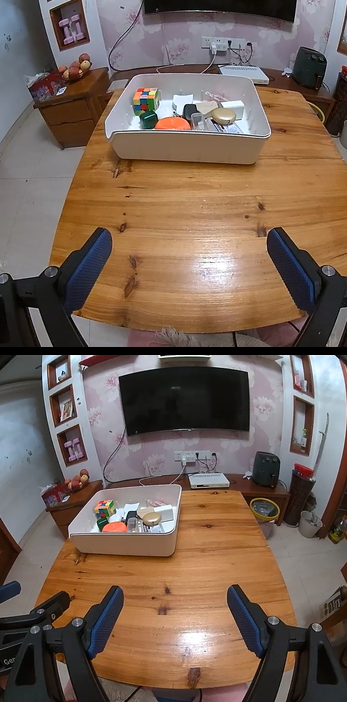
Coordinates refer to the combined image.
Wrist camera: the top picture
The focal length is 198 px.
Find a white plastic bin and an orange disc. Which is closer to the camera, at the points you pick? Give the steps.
White plastic bin: pixel (187, 149), depth: about 35.7 cm
Orange disc: pixel (171, 124), depth: about 40.0 cm
Compare the depths: 35.7 < 40.0
Closer to the camera: white plastic bin
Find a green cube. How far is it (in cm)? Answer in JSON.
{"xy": [149, 119], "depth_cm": 43.2}
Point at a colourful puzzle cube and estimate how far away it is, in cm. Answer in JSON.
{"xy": [146, 99], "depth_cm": 44.8}
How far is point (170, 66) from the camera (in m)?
1.360
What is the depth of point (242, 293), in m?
0.242
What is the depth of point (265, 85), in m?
1.167
